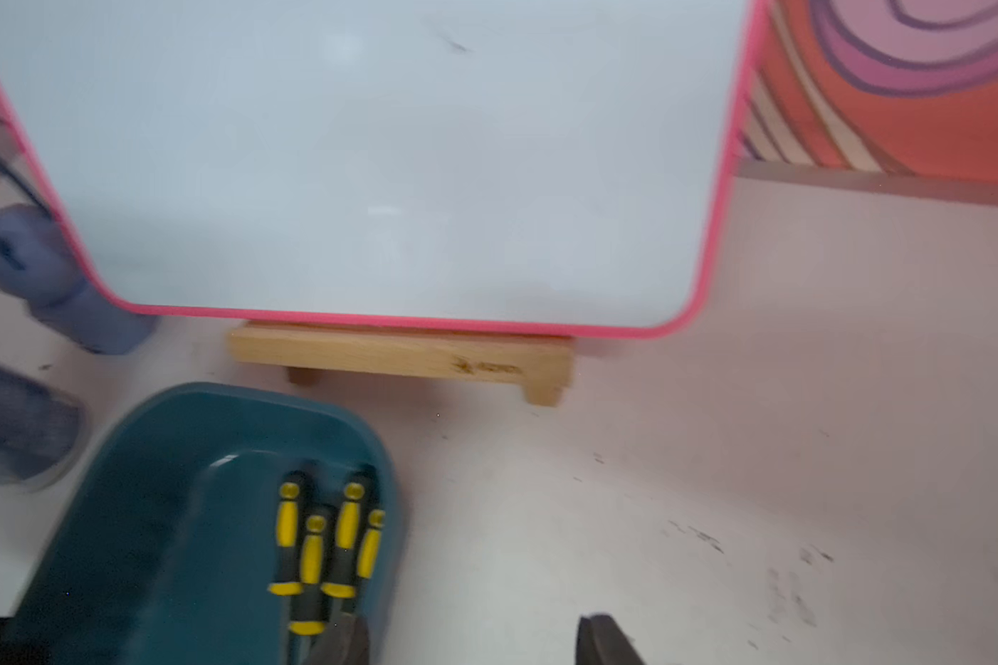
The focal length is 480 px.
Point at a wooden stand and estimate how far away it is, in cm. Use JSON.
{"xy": [530, 362], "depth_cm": 23.8}
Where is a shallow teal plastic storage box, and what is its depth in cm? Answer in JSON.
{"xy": [156, 614], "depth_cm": 26.3}
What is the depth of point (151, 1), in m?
0.19
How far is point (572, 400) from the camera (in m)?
0.28
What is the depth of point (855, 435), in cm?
25.8
